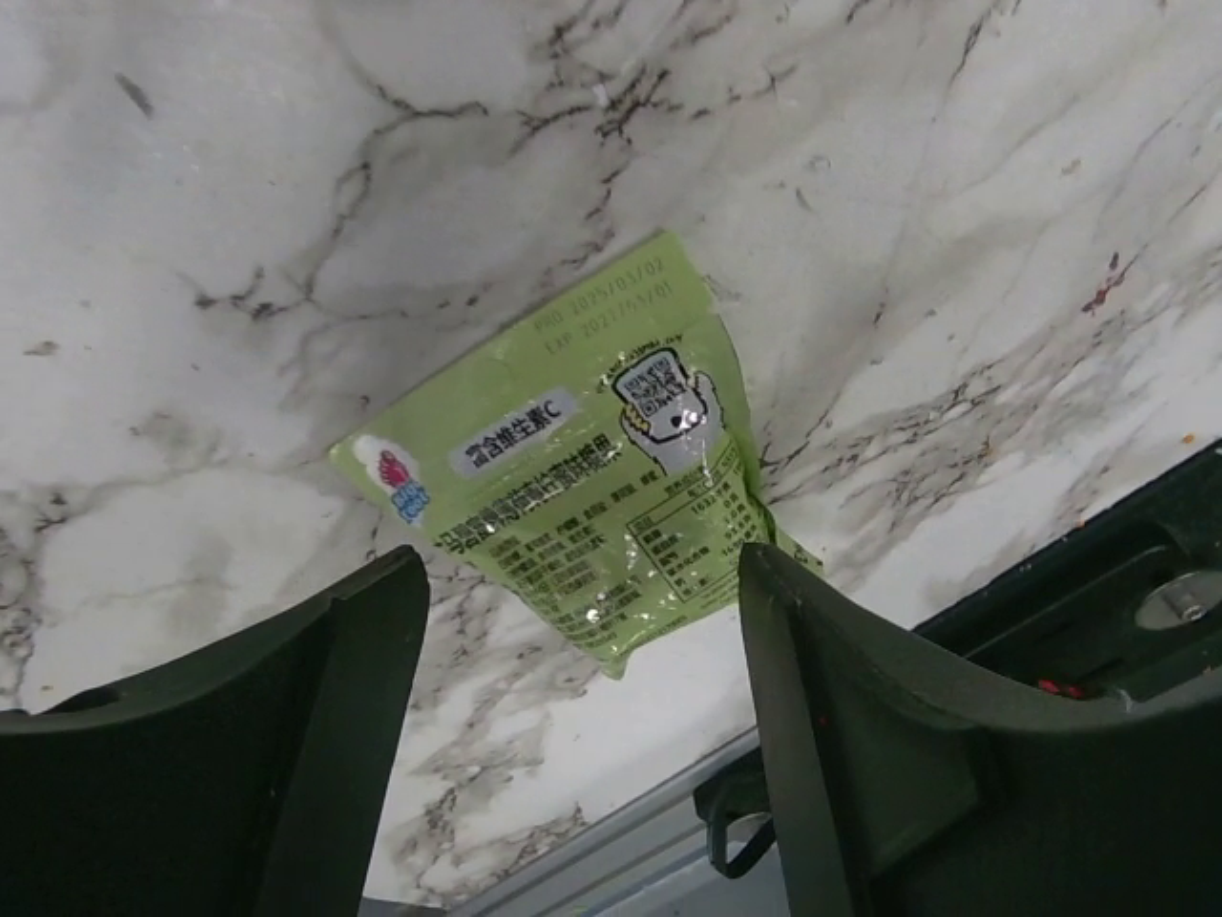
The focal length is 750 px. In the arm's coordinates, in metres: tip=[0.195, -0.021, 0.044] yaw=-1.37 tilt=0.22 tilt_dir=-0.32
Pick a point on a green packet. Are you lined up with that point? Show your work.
Green packet: pixel (575, 459)
Going straight down, the gripper lands at: (574, 497)
Offset right in the image ≈ 0.002 m
Offset up in the image ≈ 0.009 m
Image right, in the arm's axes = (cos(yaw), sin(yaw)) = (cos(-1.37), sin(-1.37)) = (0.199, -0.980)
Image up, in the arm's axes = (-sin(yaw), cos(yaw)) = (0.980, 0.199)
Move = offset right · image right + offset up · image up = 0.002 · (0.199, -0.980) + 0.009 · (0.980, 0.199) = (0.009, 0.000) m
Goal = tip + move = (0.195, -0.021) + (0.009, 0.000) = (0.204, -0.021) m
Length of the move = √(0.009² + 0.000²) = 0.009 m
Lined up (within 0.02 m)? 0.009 < 0.02, so yes
